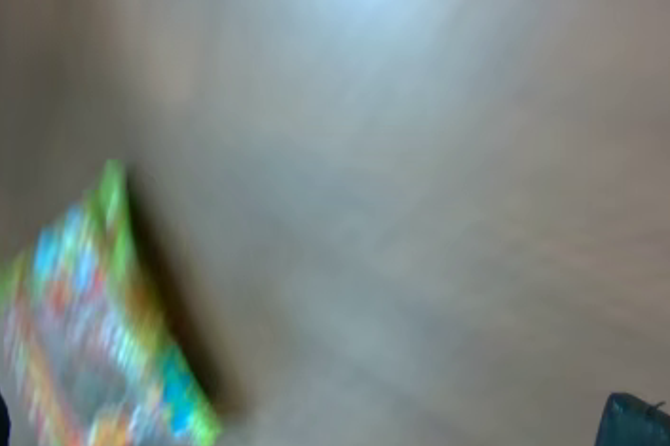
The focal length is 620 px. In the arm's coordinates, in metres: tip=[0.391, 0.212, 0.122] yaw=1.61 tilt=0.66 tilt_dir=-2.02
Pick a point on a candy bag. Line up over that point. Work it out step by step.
Candy bag: pixel (111, 395)
Where the gripper would land: (530, 256)
Offset right in the picture: about -0.197 m
Offset up in the picture: about -0.098 m
Picture right, in the arm's axes = (cos(yaw), sin(yaw)) = (cos(1.61), sin(1.61)) = (-0.039, 0.999)
Picture up, in the arm's axes = (-sin(yaw), cos(yaw)) = (-0.999, -0.039)
Move = offset right * picture right + offset up * picture up = -0.197 * (-0.039, 0.999) + (-0.098) * (-0.999, -0.039) = (0.106, -0.193) m
New position = tip + move = (0.391, 0.212) + (0.106, -0.193) = (0.497, 0.019) m
Distance to move = sqrt(0.106^2 + (-0.193)^2) = 0.220 m
Lined up before moving (within 0.02 m)? 0.220 >= 0.02, so no
